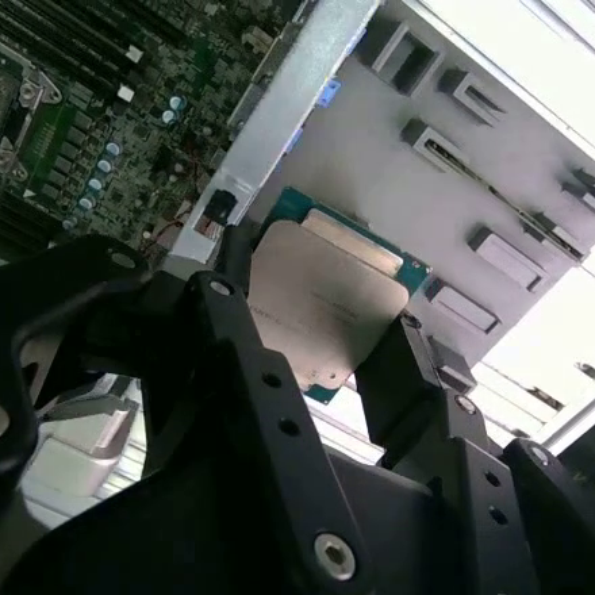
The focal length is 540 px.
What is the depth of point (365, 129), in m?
0.341
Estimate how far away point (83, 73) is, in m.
0.316
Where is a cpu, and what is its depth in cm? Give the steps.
Location: (330, 306)
Edges: (255, 246), (377, 340)
Apparent size = √((377 - 255)² + (340 - 246)²) = 154 px
True size ≈ 4.2 cm
Depth = focal length · true size / apparent size = 540 · 4.2 / 154 = 14.7 cm
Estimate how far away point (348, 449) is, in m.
0.476
